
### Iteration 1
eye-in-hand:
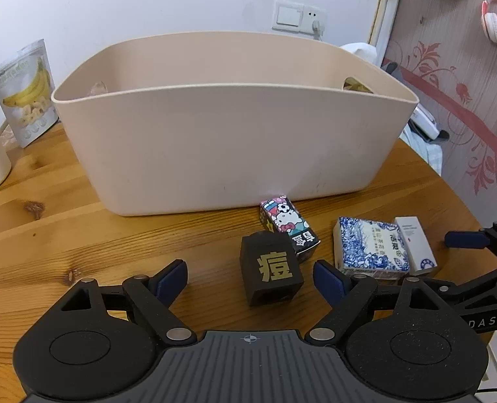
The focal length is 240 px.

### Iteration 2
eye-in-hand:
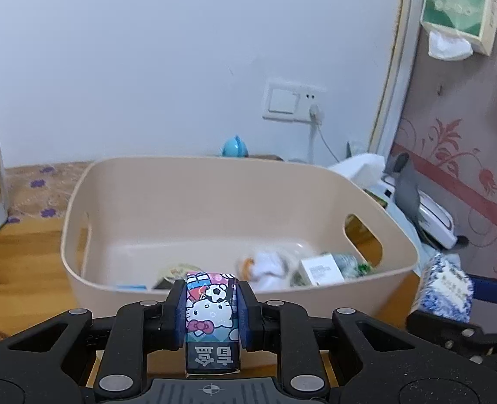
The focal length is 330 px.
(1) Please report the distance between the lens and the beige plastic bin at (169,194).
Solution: Roughly 36.2 cm
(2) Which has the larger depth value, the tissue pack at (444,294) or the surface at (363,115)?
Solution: The surface at (363,115)
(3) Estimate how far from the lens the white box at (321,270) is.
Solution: Roughly 27.2 cm
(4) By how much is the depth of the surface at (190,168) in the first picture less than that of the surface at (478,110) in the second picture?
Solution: 46.7 cm
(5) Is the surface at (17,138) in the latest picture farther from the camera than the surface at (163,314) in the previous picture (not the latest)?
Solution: Yep
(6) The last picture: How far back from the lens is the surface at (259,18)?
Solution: Roughly 59.2 cm
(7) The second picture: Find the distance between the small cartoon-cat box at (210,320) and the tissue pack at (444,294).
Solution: Roughly 16.5 cm
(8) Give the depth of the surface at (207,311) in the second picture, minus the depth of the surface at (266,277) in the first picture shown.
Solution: -2.2 cm
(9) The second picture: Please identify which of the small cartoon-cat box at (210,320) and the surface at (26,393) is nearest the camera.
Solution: The surface at (26,393)
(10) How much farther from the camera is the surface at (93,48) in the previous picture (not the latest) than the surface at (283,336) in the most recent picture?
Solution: 29.9 cm
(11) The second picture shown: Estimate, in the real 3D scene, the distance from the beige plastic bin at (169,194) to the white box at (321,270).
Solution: Roughly 19.0 cm
